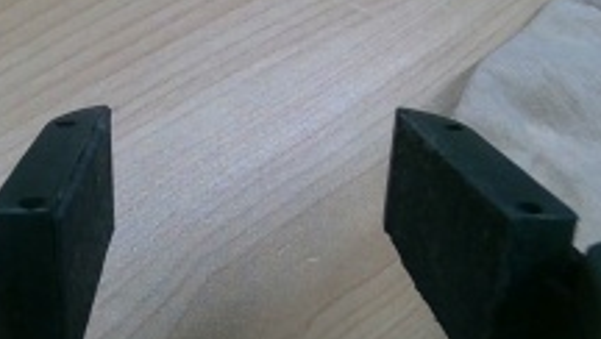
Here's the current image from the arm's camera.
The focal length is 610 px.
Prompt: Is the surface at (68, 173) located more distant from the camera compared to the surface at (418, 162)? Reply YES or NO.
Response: NO.

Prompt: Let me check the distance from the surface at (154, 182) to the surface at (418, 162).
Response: Approx. 0.079 m.

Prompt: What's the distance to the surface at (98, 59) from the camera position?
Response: Approx. 0.170 m.

